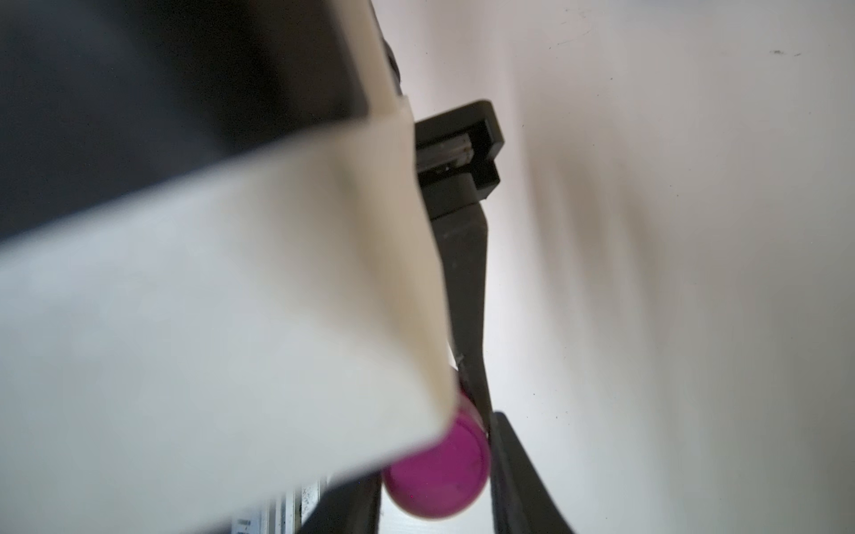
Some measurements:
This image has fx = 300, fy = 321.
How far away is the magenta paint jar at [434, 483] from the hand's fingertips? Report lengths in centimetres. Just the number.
1.3

